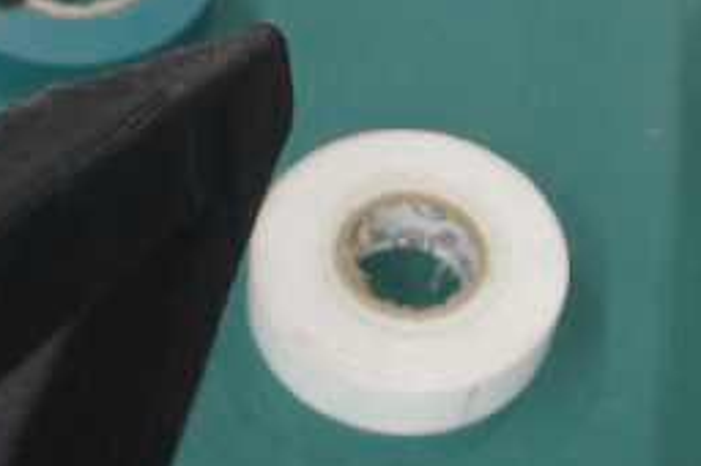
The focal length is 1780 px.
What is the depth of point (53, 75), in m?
0.440
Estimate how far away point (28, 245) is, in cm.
10.1
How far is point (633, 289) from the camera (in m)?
0.444
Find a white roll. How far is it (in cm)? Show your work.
Location: (392, 360)
Opposite edges: (250, 283), (568, 283)
Apparent span = 568 − 250 = 318 px
Actual span ≈ 7.4 cm
Distance = focal length × actual span ÷ apparent span = 1780 × 7.4 ÷ 318 = 41.4 cm
